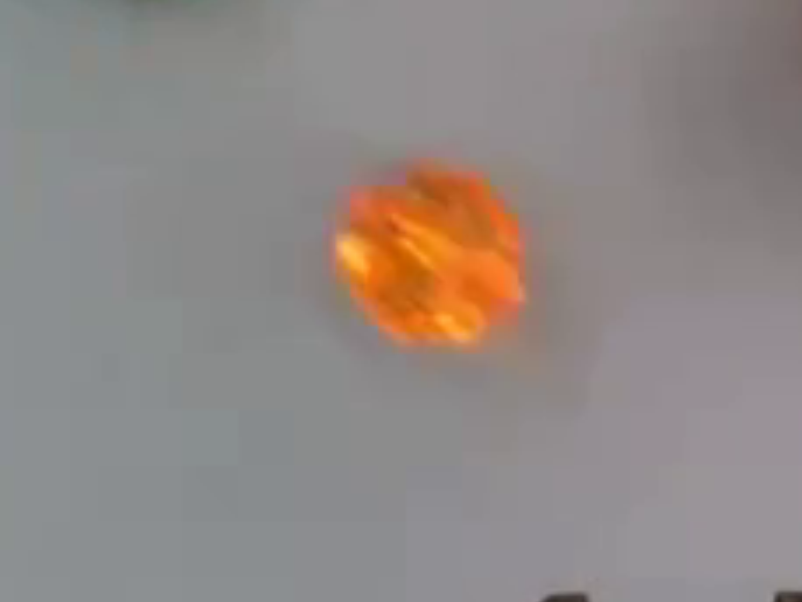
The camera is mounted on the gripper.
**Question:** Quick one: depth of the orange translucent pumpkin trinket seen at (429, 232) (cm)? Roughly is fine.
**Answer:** It's about 14 cm away.

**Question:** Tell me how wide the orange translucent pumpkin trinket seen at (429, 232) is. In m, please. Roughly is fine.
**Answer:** About 0.02 m across.

